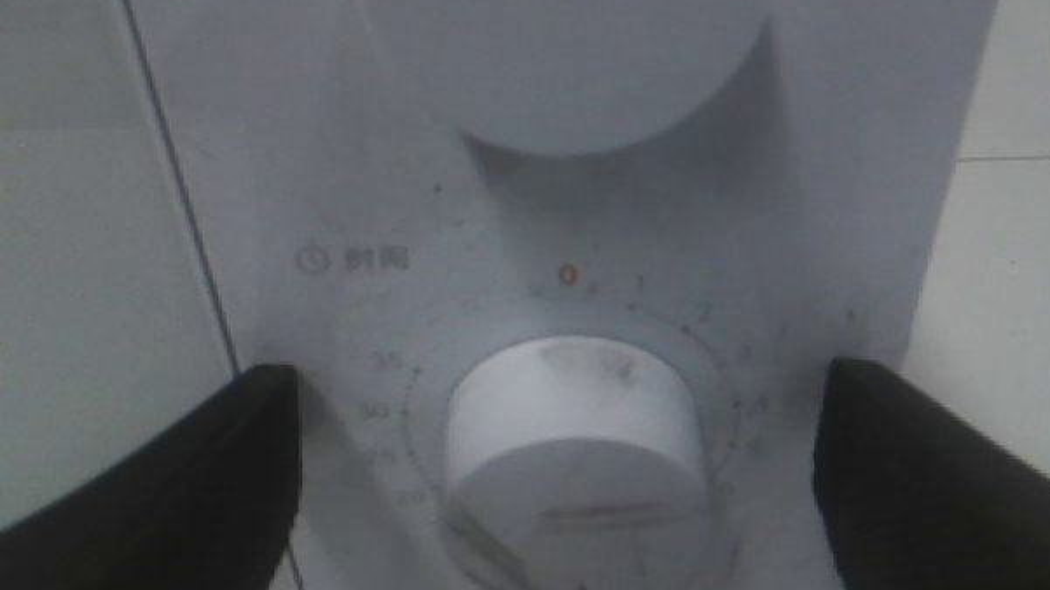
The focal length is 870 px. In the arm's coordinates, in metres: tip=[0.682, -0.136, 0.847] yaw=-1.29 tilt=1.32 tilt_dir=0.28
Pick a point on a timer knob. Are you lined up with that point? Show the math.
Timer knob: pixel (573, 444)
Where the gripper would land, going straight down: (560, 421)
Offset right in the image ≈ 0.002 m
Offset up in the image ≈ -0.007 m
Image right, in the arm's axes = (cos(yaw), sin(yaw)) = (cos(-1.29), sin(-1.29)) = (0.277, -0.961)
Image up, in the arm's axes = (-sin(yaw), cos(yaw)) = (0.961, 0.277)
Move = offset right * image right + offset up * image up = 0.002 * (0.277, -0.961) + (-0.007) * (0.961, 0.277) = (-0.006, -0.004) m
Target = tip + move = (0.682, -0.136) + (-0.006, -0.004) = (0.676, -0.140) m
Distance to move = sqrt((-0.006)^2 + (-0.004)^2) = 0.007 m
Lined up (within 0.02 m)? 0.007 < 0.02, so yes
